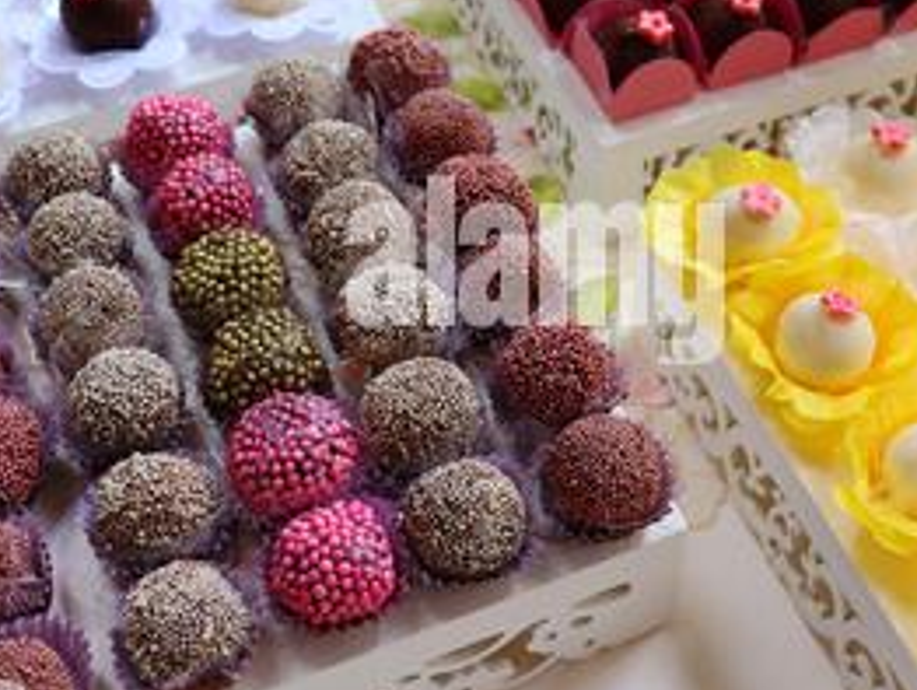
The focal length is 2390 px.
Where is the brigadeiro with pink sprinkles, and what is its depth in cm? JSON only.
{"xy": [292, 453], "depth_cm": 53.3}
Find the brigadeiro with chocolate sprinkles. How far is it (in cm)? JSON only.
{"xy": [183, 628], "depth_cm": 51.2}
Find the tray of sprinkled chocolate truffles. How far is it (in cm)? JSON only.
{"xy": [250, 436], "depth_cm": 53.9}
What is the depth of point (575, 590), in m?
0.545
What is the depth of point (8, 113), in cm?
65.7
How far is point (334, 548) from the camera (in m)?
0.523
